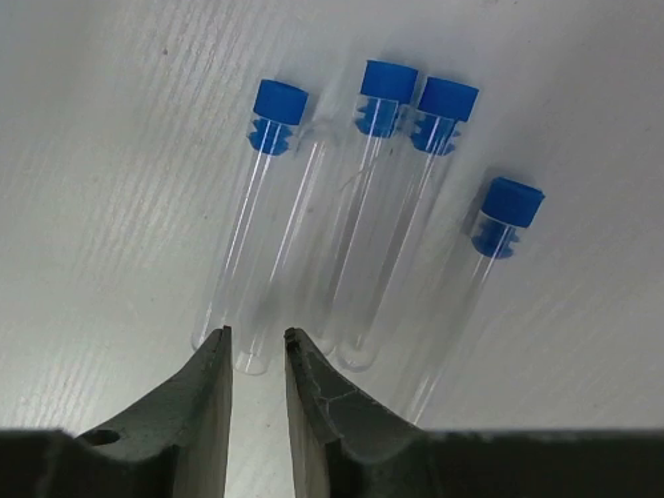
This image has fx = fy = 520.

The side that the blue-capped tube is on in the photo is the right.
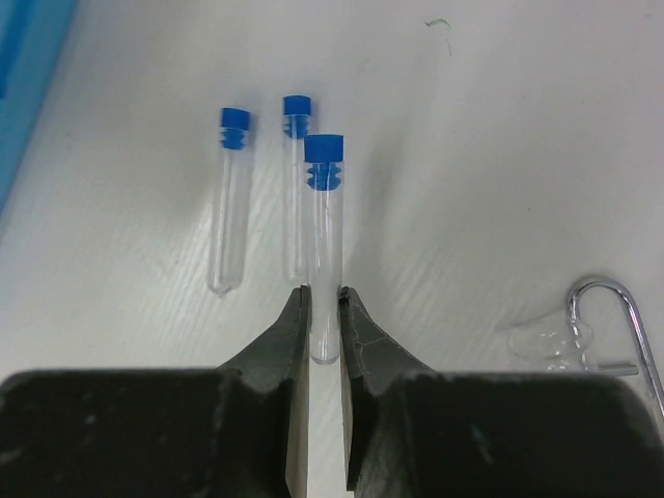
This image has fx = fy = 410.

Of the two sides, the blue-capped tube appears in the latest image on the left.
